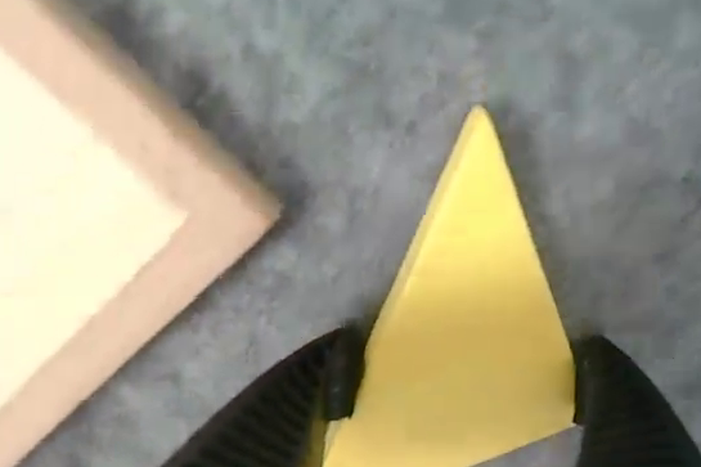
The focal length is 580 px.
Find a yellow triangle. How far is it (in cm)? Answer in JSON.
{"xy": [470, 381], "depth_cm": 11.1}
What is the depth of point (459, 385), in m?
0.111
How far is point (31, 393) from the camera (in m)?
0.108
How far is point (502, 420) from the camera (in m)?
0.115
